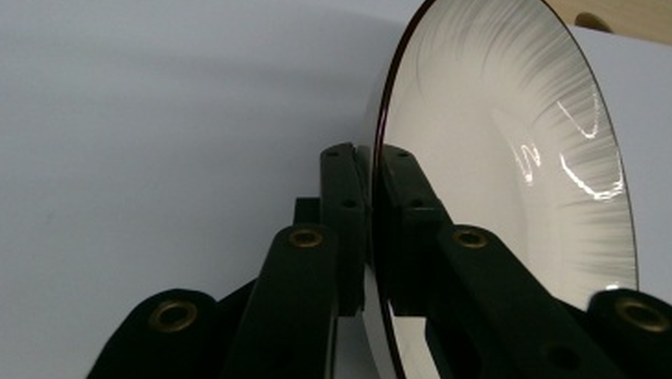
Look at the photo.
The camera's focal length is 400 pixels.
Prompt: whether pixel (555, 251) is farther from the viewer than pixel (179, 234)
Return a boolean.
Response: true

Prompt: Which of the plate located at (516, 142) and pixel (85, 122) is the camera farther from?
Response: the plate located at (516, 142)

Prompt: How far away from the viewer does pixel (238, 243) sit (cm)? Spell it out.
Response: fifteen centimetres

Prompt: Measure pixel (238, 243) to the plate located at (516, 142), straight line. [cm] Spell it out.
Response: fourteen centimetres

